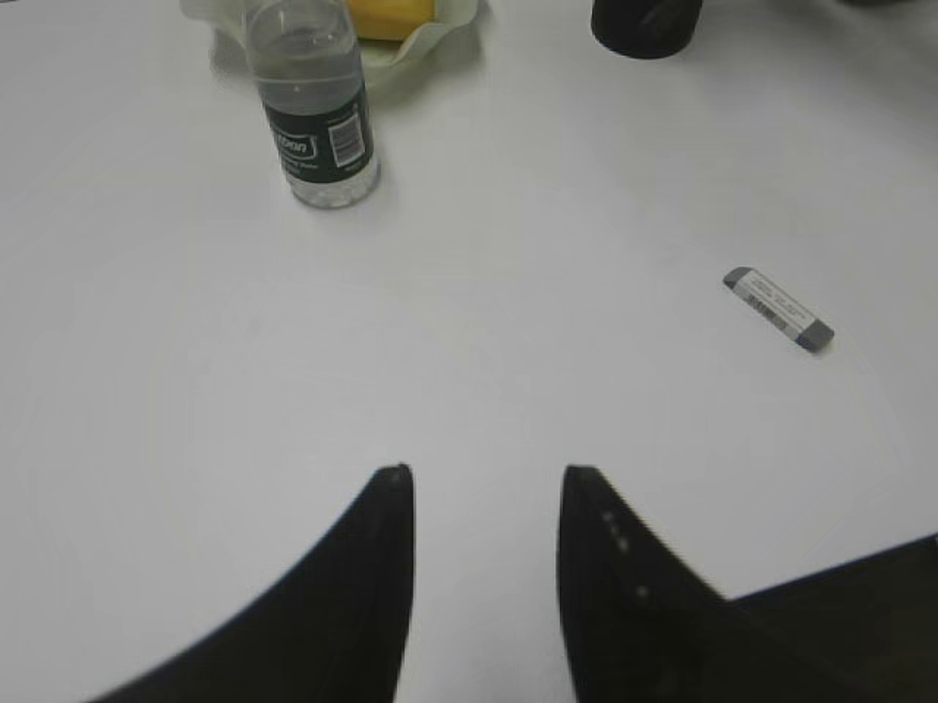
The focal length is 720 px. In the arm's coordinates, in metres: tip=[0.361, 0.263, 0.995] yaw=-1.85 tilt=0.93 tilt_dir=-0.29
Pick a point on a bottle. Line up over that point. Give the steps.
Bottle: pixel (304, 59)
Spot straight below the gripper: (470, 690)
Gap right in the image ≈ -0.088 m
Gap up in the image ≈ 0.278 m
Image right, in the arm's axes = (cos(yaw), sin(yaw)) = (cos(-1.85), sin(-1.85)) = (-0.276, -0.961)
Image up, in the arm's axes = (-sin(yaw), cos(yaw)) = (0.961, -0.276)
Move = gap right × image right + gap up × image up = -0.088 × (-0.276, -0.961) + 0.278 × (0.961, -0.276) = (0.291, 0.008) m
New position = tip + move = (0.361, 0.263) + (0.291, 0.008) = (0.652, 0.271) m
Length of the move = √(0.291² + 0.008²) = 0.291 m
Lined up already (within 0.02 m)? 0.291 ≥ 0.02, so no
